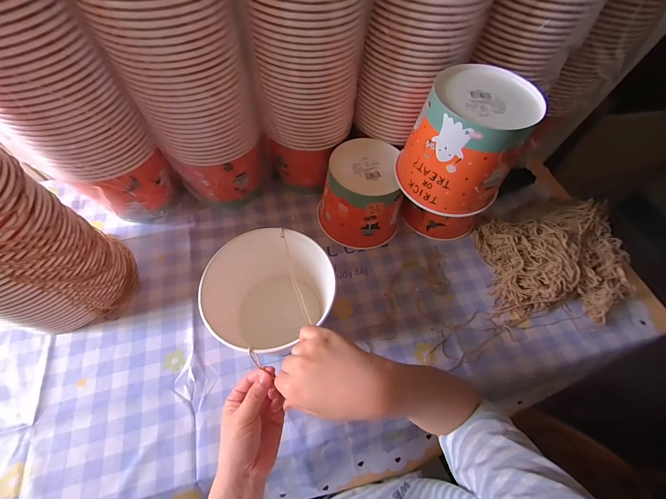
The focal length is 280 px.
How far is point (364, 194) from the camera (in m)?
0.435
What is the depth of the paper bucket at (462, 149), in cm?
38.1
